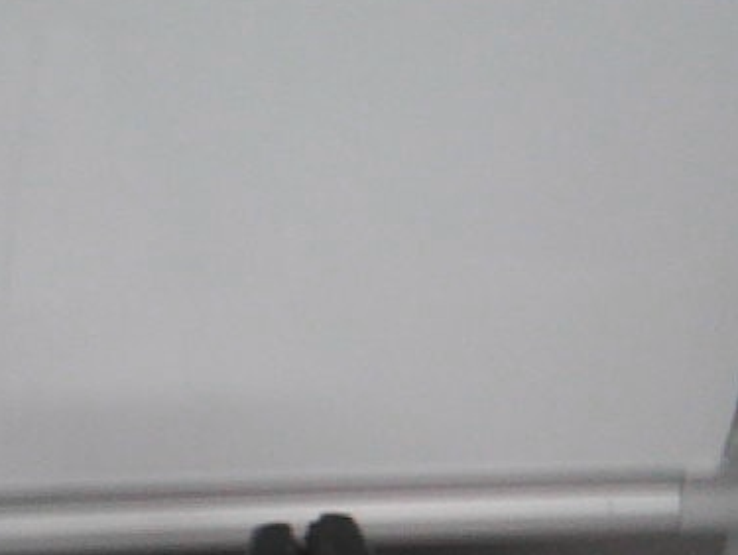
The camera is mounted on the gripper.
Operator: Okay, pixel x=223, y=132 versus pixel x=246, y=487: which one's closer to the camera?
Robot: Of pixel x=223, y=132 and pixel x=246, y=487, nearest the camera position is pixel x=223, y=132.
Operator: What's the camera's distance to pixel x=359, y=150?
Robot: Looking through the camera, pixel x=359, y=150 is about 0.226 m away.
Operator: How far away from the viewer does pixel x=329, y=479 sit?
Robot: The estimated depth of pixel x=329, y=479 from the camera is 0.266 m.
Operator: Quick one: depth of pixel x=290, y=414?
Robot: The distance between the camera and pixel x=290, y=414 comes out to 0.255 m.
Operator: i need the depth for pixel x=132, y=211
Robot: In this image, the depth of pixel x=132, y=211 is roughly 0.225 m.
